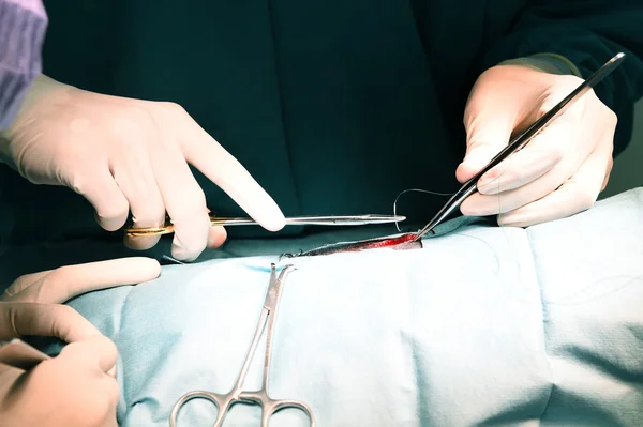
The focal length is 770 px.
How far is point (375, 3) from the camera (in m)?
0.561
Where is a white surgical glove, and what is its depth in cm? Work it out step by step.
Position in the image: (544, 158)
Endpoints: (508, 64), (555, 218)
Apparent size = √((555 − 508)² + (218 − 64)²) = 161 px
Real size ≈ 10.5 cm
Depth = focal length × real size / apparent size = 770 × 10.5 / 161 = 50.2 cm
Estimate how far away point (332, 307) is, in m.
0.435
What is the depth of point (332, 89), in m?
0.579
